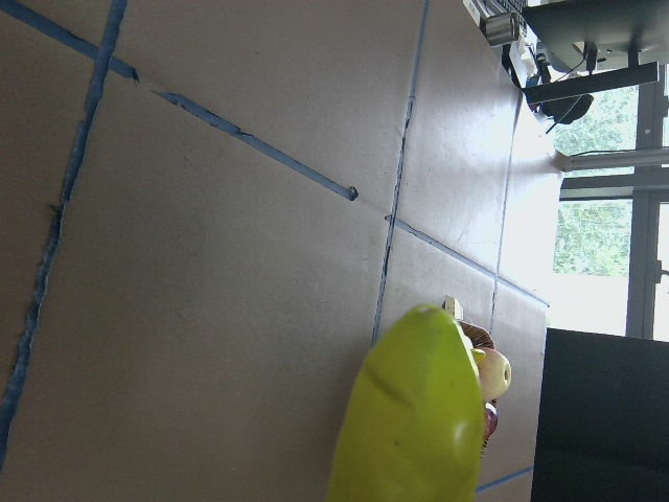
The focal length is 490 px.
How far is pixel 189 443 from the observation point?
1.304ft

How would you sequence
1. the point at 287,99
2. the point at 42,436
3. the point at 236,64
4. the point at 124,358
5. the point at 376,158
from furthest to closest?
the point at 376,158
the point at 287,99
the point at 236,64
the point at 124,358
the point at 42,436

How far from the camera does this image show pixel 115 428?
1.139ft

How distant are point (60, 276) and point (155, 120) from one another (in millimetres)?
133

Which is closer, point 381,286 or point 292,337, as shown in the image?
point 292,337

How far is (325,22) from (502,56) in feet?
2.221

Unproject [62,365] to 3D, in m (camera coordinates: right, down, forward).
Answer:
(-0.179, 0.073, 0.318)

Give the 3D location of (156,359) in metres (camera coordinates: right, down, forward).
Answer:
(-0.137, 0.081, 0.372)

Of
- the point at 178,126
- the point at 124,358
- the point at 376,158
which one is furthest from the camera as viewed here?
the point at 376,158

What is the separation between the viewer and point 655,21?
921mm

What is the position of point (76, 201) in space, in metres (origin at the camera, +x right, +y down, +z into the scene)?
(-0.171, -0.035, 0.322)

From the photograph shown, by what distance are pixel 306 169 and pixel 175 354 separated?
225 mm

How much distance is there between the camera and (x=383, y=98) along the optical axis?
611mm

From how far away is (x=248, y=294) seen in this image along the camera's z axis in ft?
1.454

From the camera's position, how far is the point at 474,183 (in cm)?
84.6

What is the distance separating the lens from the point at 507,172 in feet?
3.217

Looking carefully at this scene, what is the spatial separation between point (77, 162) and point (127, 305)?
104 millimetres

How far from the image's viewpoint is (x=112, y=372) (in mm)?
345

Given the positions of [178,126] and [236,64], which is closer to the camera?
[178,126]

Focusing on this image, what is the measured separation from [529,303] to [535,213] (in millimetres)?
212

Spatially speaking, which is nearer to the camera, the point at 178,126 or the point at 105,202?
the point at 105,202

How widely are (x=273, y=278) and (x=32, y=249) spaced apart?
8.34 inches

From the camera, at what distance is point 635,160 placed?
116.7 cm
